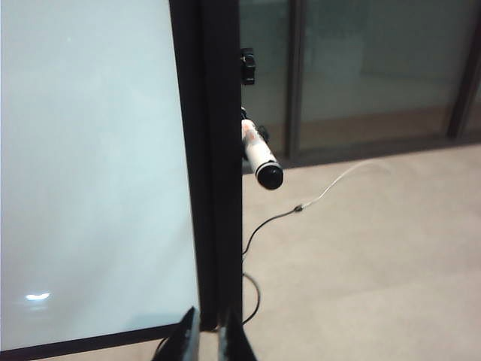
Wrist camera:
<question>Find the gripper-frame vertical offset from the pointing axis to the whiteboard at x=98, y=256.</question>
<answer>Down by 10.1 cm.</answer>
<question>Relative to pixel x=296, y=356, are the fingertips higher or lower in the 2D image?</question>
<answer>Higher.</answer>
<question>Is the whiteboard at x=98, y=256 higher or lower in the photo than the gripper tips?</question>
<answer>Higher.</answer>
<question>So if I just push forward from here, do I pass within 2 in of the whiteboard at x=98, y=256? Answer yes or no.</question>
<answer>no</answer>
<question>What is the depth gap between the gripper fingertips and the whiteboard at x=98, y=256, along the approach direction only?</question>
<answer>12.4 cm.</answer>
